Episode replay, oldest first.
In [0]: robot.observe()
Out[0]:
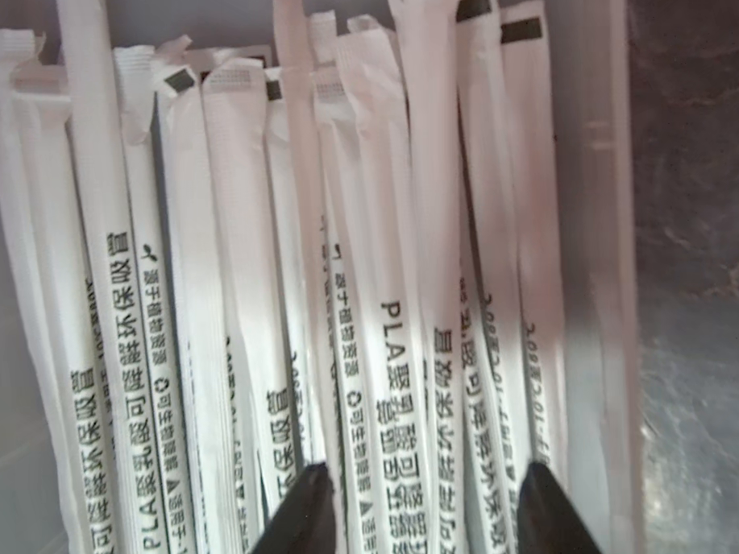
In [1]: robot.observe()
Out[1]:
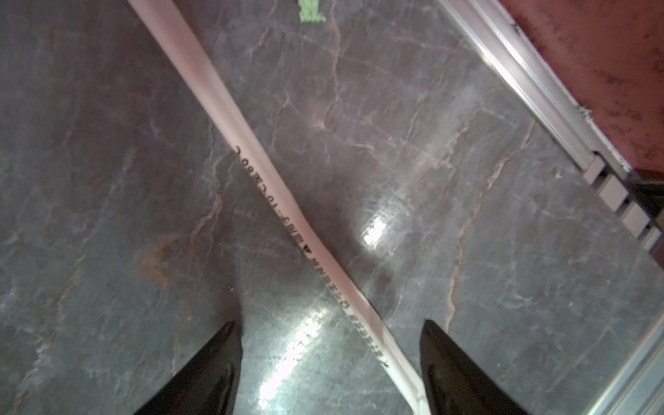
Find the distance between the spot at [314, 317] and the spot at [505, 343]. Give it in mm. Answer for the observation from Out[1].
109 millimetres
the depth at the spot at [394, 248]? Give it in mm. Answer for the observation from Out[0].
143 millimetres
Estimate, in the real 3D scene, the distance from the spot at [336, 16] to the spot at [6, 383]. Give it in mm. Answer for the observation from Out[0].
165 millimetres
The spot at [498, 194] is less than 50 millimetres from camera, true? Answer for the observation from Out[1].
no
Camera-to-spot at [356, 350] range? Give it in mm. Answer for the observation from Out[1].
112 millimetres
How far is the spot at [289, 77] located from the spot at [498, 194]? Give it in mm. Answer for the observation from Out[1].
106 millimetres
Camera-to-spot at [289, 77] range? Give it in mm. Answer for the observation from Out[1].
87 millimetres
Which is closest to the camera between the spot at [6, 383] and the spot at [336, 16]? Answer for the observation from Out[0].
the spot at [336, 16]
